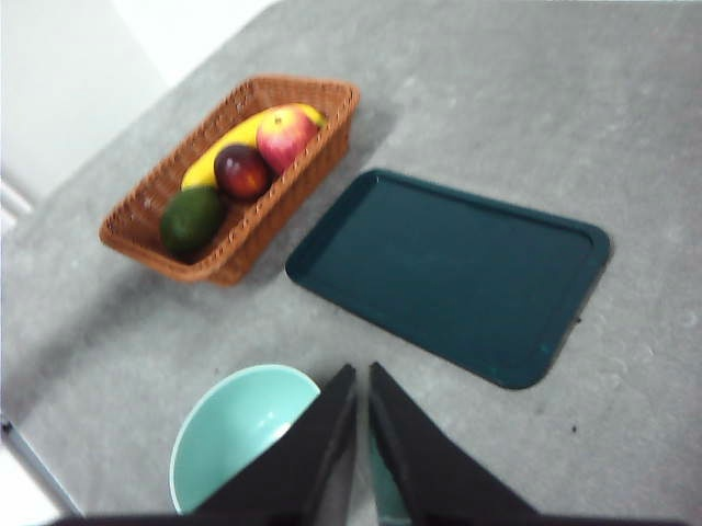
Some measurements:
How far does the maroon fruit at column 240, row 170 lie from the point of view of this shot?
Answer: Somewhere near 532 millimetres.
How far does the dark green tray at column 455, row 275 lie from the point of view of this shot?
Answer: Somewhere near 433 millimetres.
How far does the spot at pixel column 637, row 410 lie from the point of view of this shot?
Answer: Somewhere near 331 millimetres.
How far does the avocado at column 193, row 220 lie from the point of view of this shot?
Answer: Somewhere near 510 millimetres.
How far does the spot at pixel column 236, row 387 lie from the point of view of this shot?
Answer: Somewhere near 376 millimetres.
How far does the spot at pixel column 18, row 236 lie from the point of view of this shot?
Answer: Somewhere near 700 millimetres.
